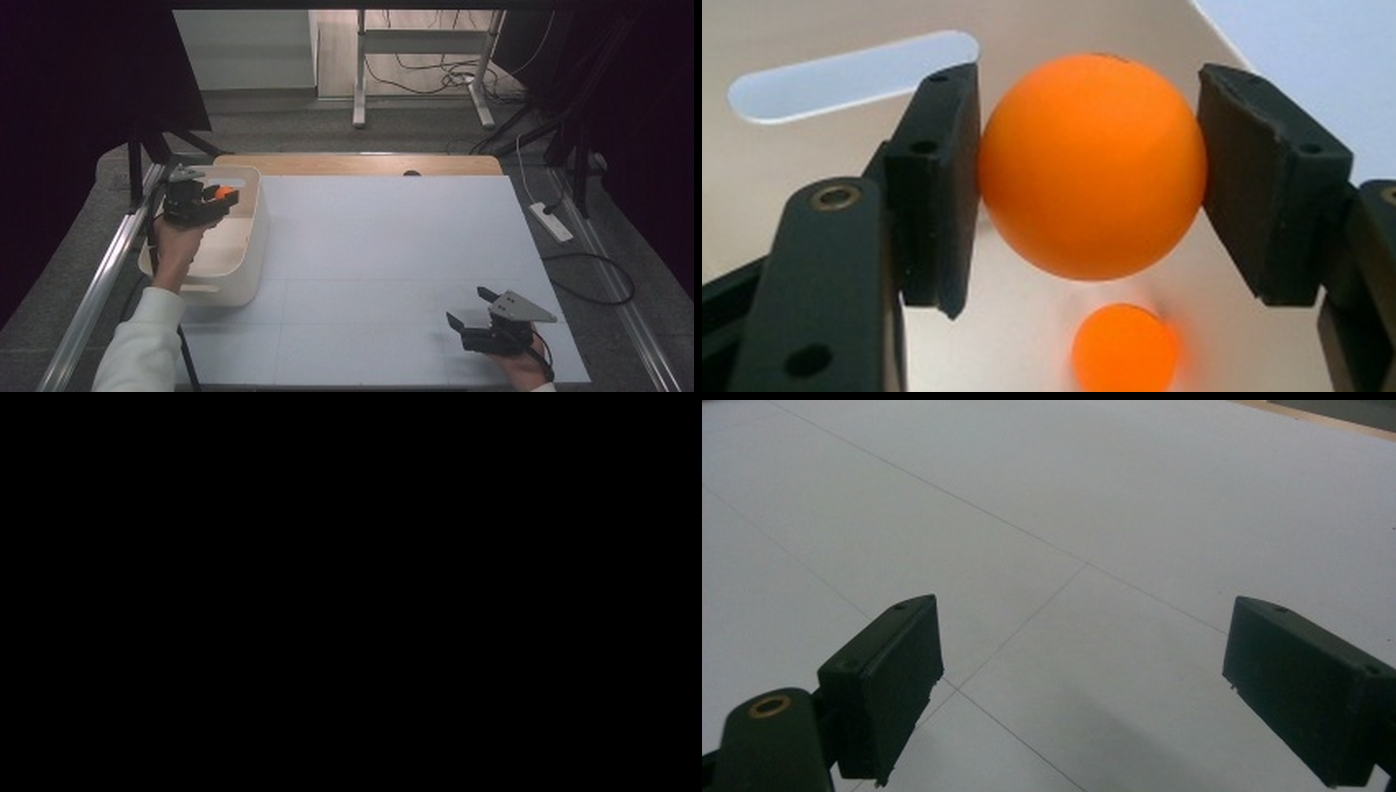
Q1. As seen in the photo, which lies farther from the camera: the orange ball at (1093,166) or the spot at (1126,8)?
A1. My answer is the spot at (1126,8).

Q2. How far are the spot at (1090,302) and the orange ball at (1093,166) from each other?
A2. I'd say 16.7 centimetres.

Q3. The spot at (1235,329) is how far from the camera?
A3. It's 18.7 centimetres away.

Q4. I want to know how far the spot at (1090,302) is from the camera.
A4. Looks like 25.6 centimetres.

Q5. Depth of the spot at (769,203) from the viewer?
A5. It's roughly 20.7 centimetres from the lens.

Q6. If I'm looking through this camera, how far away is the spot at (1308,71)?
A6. Close to 33.6 centimetres.

